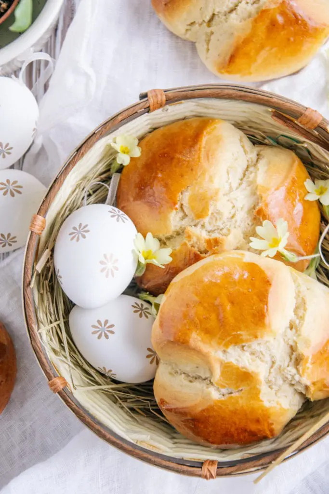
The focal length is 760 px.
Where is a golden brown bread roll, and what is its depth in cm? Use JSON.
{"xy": [213, 193], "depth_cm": 42.6}
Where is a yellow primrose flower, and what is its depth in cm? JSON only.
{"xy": [151, 252], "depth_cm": 42.5}
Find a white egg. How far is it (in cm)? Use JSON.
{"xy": [96, 254], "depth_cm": 40.7}
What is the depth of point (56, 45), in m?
0.508
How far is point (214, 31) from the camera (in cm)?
46.1
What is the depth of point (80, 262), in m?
0.408
